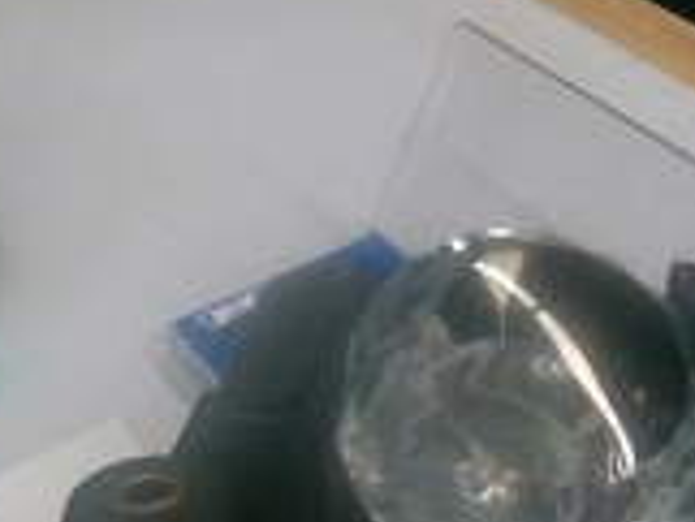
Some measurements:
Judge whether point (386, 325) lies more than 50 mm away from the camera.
Yes.
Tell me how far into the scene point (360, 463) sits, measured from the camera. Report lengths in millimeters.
~84 mm.
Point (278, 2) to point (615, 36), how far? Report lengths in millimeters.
~200 mm.
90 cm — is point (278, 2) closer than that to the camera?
Yes.
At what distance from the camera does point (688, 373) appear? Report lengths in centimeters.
~8 cm.
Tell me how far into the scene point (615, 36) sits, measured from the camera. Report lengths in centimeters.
~56 cm.
